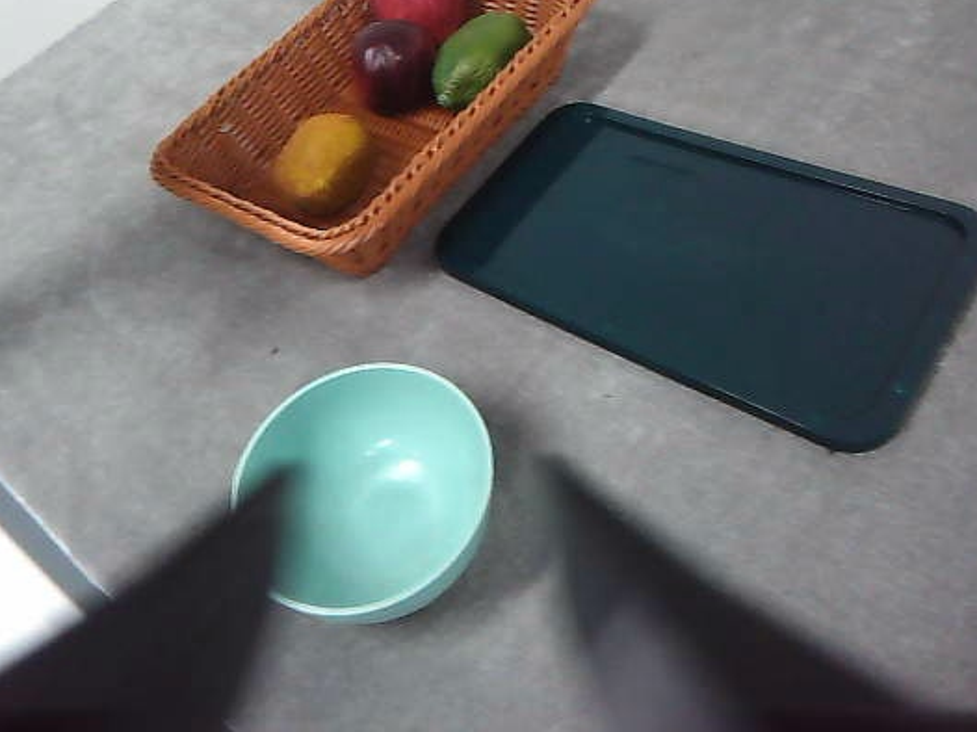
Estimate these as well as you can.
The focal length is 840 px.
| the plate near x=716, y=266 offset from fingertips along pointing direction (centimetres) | 32.4 |
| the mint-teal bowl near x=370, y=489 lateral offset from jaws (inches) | left by 0.9 |
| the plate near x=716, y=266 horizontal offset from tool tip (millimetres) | right by 164 |
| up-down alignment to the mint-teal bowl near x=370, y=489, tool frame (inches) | down by 6.8 |
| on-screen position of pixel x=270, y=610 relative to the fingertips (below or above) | below |
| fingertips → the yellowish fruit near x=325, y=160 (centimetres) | 41.1 |
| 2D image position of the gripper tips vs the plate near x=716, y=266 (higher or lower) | lower |
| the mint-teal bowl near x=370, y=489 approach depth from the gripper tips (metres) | 0.247 |
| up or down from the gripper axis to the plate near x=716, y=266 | down |
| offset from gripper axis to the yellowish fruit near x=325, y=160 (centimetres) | left by 5.5, down by 4.4 |
